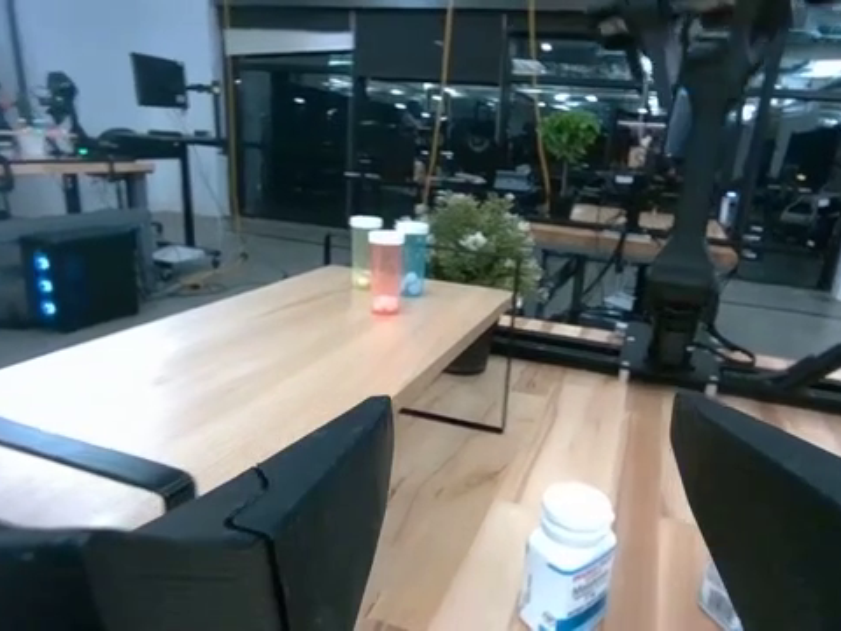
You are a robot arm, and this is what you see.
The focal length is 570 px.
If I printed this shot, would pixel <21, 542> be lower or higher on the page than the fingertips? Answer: lower
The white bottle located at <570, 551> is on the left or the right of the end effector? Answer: right
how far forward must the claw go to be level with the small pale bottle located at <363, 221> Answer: approx. 39.2 cm
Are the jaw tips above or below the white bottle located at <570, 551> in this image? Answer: above
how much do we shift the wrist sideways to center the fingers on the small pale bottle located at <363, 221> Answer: 11.2 cm to the left
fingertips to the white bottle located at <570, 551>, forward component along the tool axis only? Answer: approx. 15.7 cm
